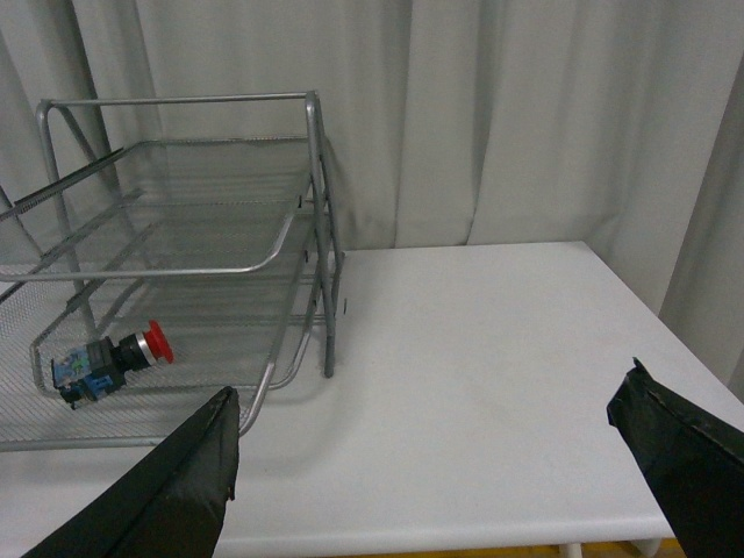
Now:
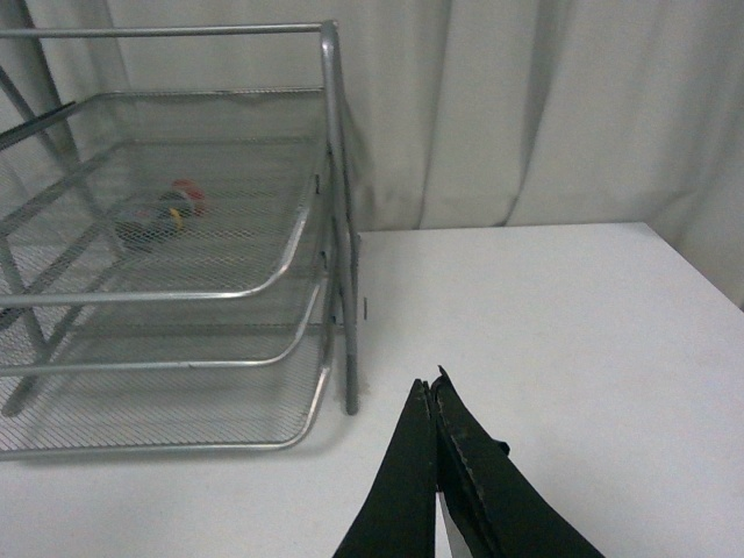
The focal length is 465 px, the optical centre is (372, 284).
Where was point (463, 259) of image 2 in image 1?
[427, 270]
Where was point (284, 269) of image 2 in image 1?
[274, 252]
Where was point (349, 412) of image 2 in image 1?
[326, 375]
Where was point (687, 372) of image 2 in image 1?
[592, 348]
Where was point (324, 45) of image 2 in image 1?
[308, 107]
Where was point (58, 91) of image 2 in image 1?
[109, 141]
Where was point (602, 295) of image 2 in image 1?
[536, 295]
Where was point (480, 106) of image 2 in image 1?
[436, 148]
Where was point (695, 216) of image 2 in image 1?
[620, 234]
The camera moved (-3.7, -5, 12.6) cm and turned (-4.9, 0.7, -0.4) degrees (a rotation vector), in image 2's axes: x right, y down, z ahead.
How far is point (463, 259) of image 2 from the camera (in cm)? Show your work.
Same point in image 1: (427, 270)
Lens distortion: small
With the camera's turn undone = (427, 270) rotated by (4.9, -0.7, 0.4) degrees = (422, 230)
Shift in x = 422 - 463 = -41 px
Pixels from centre = 422 - 372 = 50 px
Depth = (focal length × move right - pixels from centre × move ahead) / shift = (465 × (-3.7) - 50 × 12.6) / (-41) = (-1720.5 - 630) / (-41) = -2350.5 / (-41) = 57.3 cm
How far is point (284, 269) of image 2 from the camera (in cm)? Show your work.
Same point in image 1: (274, 252)
Lens distortion: small
With the camera's turn undone = (274, 252) rotated by (4.9, -0.7, 0.4) degrees = (267, 211)
Shift in y = 211 - 269 = -58 px
Pixels from centre = 211 - 284 = -73 px
Depth = (focal length × move down - pixels from centre × move ahead) / shift = (465 × (-5) - (-73) × 12.6) / (-58) = (-2325 - (-919.8)) / (-58) = -1405.2 / (-58) = 24.2 cm
